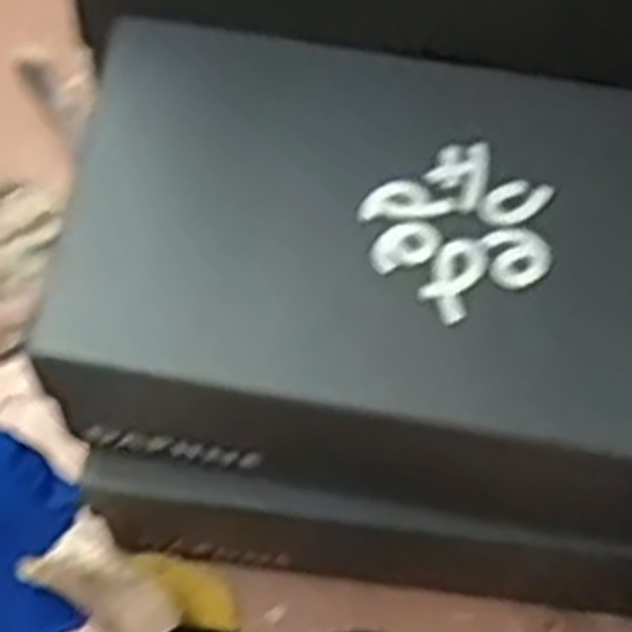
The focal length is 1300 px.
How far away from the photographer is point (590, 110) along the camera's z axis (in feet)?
1.727

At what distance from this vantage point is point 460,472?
50.3 cm

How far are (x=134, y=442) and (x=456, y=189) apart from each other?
6.52 inches

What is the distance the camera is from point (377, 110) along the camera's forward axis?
530mm

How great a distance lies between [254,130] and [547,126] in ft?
0.373

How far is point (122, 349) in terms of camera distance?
0.479 m

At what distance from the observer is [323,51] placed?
0.536 meters

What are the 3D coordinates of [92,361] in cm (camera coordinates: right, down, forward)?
(-8.3, 1.7, 47.8)

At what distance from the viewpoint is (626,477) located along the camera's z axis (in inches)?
18.66

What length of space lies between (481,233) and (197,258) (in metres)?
0.107

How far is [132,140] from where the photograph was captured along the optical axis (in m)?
0.506

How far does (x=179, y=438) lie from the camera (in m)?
0.528

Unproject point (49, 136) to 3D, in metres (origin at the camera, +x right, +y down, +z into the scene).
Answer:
(-0.148, -0.098, 0.729)

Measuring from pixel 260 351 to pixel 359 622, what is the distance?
19.4 centimetres

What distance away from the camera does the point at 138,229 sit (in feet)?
1.618

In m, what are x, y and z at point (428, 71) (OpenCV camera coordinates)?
(0.044, -0.096, 0.536)
